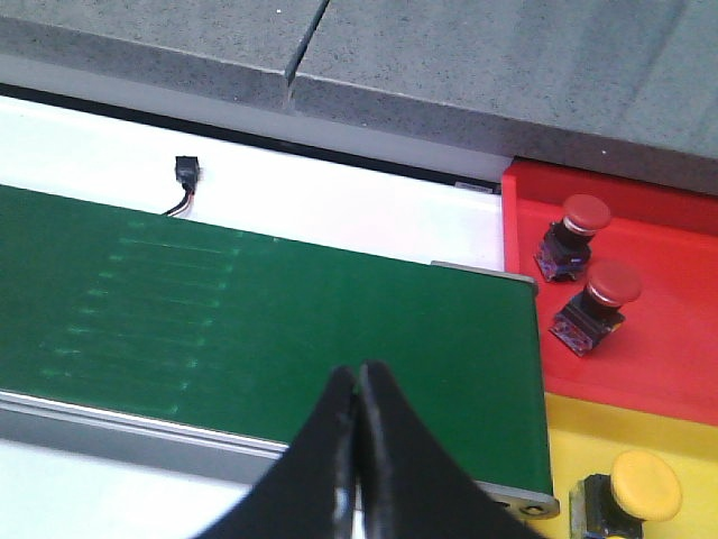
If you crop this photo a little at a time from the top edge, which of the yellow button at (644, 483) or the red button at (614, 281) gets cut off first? the red button
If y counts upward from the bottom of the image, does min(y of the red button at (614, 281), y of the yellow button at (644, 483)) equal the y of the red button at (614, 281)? no
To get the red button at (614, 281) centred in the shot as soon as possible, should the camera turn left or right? right
